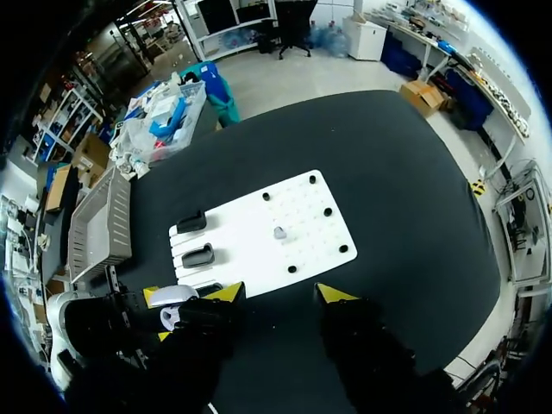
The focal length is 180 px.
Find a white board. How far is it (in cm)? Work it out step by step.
Position in the image: (259, 259)
Opposite edges: (240, 196), (276, 289)
Apparent size = sqrt((276 - 240)^2 + (289 - 196)^2) = 100 px
Real size ≈ 16.1 cm
Depth = focal length * real size / apparent size = 180 * 16.1 / 100 = 29.0 cm
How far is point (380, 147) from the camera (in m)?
0.31
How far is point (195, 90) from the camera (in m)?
0.57
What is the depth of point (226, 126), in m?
1.21
